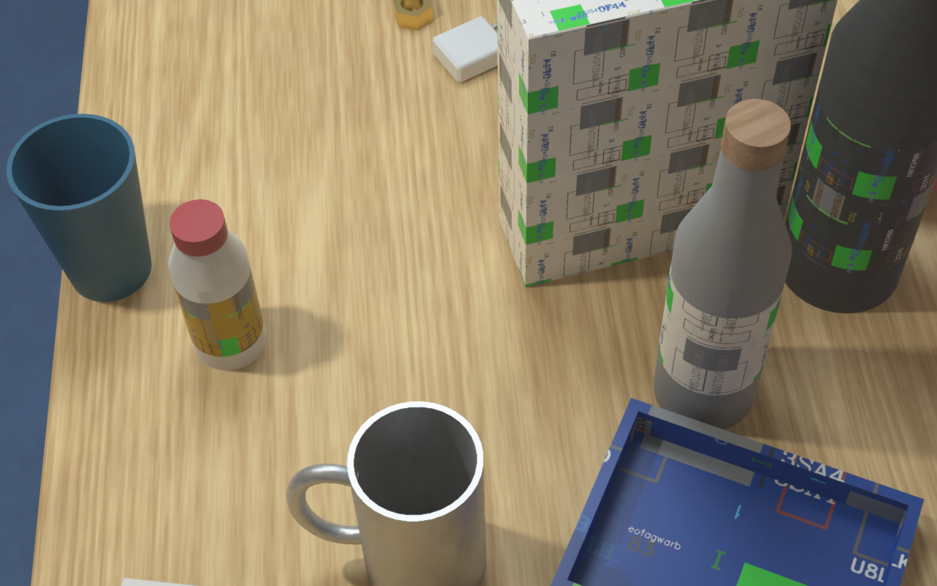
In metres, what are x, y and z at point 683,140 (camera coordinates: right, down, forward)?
(0.123, -0.088, 0.834)

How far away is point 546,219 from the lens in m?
0.857

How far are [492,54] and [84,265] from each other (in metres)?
0.319

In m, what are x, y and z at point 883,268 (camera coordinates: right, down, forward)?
(0.245, -0.014, 0.857)

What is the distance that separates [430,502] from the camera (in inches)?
31.81

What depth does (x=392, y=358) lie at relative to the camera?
2.882 feet

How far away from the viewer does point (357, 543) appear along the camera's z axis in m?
0.777

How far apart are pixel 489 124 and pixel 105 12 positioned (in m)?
0.303

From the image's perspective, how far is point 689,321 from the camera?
766mm

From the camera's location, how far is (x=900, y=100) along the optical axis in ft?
2.425

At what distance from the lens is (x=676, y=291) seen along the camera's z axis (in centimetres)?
76.2

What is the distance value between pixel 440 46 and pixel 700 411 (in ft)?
1.108

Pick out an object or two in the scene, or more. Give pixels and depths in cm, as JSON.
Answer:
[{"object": "bottle", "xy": [727, 275], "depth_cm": 72.7}, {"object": "mug", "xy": [408, 480], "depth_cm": 78.5}]

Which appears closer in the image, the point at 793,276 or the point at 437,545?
the point at 437,545

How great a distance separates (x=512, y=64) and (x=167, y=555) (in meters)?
0.331

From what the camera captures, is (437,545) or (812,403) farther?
(812,403)

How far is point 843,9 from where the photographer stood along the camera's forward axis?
3.429ft

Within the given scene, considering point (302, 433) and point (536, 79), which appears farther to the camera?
point (302, 433)
